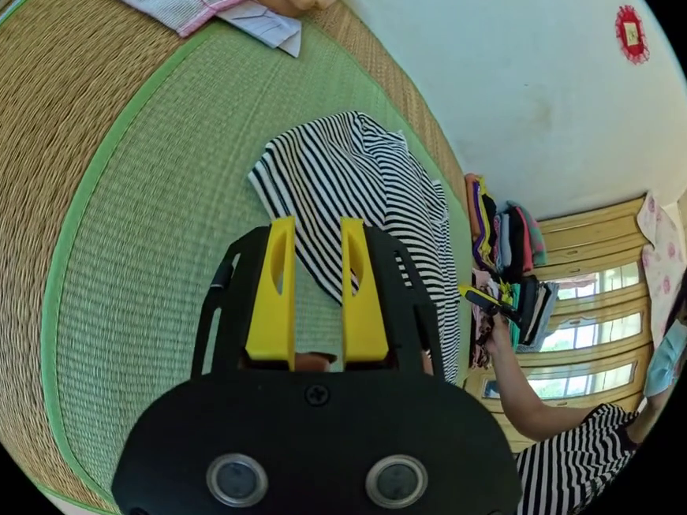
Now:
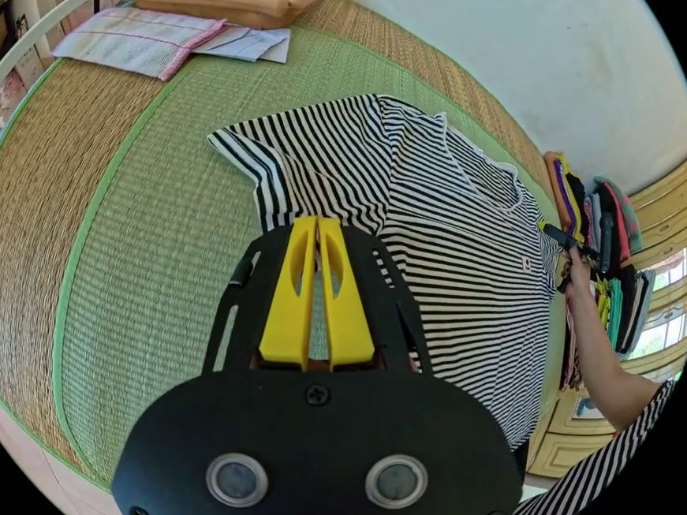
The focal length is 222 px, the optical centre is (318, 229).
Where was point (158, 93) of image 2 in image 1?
[176, 50]
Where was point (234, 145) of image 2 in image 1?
moved
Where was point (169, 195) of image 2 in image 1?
[194, 174]
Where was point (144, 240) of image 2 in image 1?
[167, 223]
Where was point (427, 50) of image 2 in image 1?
[396, 70]
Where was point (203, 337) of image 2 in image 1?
hidden
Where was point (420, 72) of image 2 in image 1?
[388, 92]
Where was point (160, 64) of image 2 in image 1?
[182, 16]
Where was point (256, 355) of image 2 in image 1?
on the gripper
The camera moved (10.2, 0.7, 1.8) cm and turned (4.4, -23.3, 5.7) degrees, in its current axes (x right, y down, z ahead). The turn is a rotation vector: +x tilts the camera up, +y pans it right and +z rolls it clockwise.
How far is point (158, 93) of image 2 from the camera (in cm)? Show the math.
In image 1: (176, 50)
Lens distortion: too large to triangulate
Depth by eye ≈ 19.0 cm
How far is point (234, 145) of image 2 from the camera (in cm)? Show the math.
In image 1: it moved, so can't triangulate
Depth by eye ≈ 20.1 cm
